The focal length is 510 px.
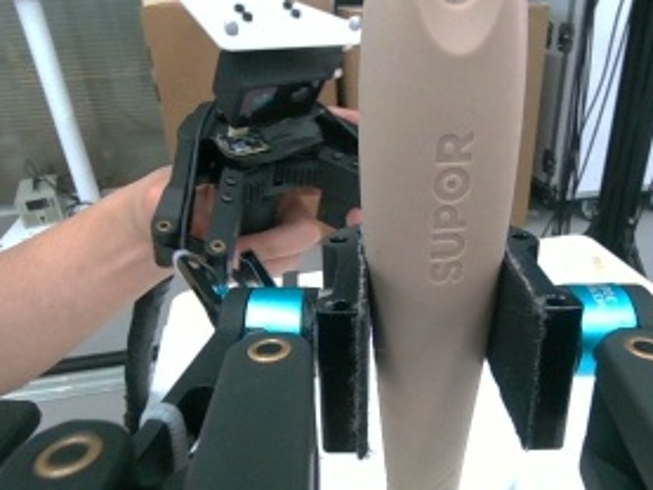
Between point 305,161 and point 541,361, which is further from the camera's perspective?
point 305,161

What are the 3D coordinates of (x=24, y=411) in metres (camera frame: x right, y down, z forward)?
(-0.257, 0.143, 0.461)

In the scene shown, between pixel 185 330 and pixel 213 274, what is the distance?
40.1 cm

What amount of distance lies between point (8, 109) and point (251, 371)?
9.047 ft

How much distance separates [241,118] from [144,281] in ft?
0.473

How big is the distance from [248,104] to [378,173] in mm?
154

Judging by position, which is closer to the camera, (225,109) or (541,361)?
(541,361)

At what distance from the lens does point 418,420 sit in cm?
11.3

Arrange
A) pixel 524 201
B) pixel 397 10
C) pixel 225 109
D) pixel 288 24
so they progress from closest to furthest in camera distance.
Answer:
pixel 397 10 < pixel 288 24 < pixel 225 109 < pixel 524 201

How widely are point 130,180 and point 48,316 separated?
2719 mm

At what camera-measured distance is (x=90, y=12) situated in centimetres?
248.8

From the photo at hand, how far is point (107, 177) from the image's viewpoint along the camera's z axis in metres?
2.847

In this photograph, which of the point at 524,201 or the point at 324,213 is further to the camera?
the point at 524,201

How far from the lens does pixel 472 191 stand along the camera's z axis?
76mm

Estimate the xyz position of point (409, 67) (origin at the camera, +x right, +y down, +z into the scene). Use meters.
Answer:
(0.011, -0.024, 0.068)

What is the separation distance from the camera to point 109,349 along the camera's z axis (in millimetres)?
1581

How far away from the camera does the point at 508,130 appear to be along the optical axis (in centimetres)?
7.3

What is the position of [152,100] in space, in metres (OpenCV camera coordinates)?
(-0.884, -0.744, 2.713)

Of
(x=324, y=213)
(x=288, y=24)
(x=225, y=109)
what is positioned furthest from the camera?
(x=324, y=213)

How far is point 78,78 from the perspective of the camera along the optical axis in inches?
102.77

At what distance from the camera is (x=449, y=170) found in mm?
74

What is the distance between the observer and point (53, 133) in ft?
8.014

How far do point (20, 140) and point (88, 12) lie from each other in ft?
2.198
